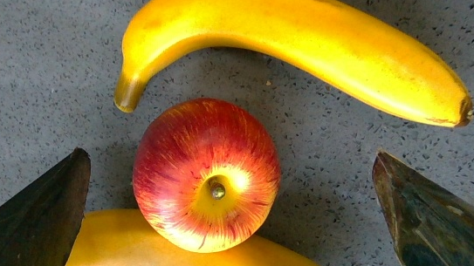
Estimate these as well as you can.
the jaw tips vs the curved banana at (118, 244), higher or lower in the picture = higher
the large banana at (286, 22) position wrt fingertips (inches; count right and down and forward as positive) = (+1.4, -0.5, +3.3)
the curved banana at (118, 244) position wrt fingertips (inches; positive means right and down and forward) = (-2.1, +4.3, +2.0)
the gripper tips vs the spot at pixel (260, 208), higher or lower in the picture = higher
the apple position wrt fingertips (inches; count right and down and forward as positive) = (-0.1, +1.5, +1.4)
